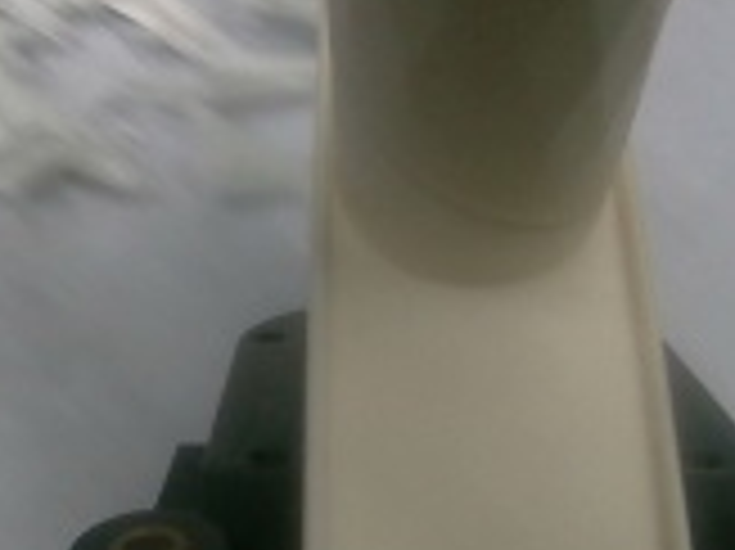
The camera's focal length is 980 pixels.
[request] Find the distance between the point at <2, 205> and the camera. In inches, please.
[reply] 6.4 in
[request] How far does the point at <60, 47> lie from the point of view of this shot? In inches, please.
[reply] 7.1 in
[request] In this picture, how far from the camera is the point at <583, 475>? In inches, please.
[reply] 3.1 in
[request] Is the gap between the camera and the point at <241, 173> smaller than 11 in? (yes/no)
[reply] Yes
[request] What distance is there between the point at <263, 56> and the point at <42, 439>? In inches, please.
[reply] 3.3 in
